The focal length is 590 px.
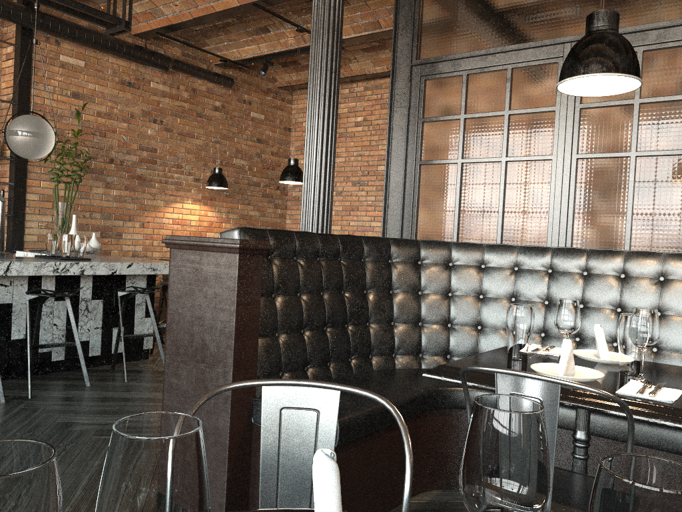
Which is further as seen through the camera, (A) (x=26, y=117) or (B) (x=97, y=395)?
(A) (x=26, y=117)

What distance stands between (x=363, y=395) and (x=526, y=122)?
2970 millimetres

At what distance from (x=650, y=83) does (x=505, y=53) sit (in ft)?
2.97

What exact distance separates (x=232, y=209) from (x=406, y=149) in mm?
4668

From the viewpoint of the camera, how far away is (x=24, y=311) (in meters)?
4.48

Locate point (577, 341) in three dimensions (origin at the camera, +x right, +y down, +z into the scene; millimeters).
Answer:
(1221, 443, 3055)

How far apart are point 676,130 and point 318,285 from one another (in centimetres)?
217

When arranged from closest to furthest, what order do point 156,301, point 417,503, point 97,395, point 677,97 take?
point 417,503 → point 677,97 → point 97,395 → point 156,301

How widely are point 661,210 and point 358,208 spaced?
5494 mm

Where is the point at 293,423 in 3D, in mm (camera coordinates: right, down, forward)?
(-104, 365, 1287)

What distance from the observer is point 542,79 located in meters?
3.71

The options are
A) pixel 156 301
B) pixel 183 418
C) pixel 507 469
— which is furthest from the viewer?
pixel 156 301

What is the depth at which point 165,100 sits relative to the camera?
7.44m

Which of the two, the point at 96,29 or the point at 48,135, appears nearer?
the point at 48,135

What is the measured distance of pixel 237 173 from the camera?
8.49 metres

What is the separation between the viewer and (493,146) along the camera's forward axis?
12.8ft

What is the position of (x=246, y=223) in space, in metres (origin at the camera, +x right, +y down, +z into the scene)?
(-1.39, -0.48, 8.69)

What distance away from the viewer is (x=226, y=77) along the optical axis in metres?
7.94

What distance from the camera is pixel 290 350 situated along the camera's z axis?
2669 millimetres

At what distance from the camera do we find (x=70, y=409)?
378cm

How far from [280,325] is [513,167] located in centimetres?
201

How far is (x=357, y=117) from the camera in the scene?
28.2 ft

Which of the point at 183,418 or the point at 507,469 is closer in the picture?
the point at 183,418
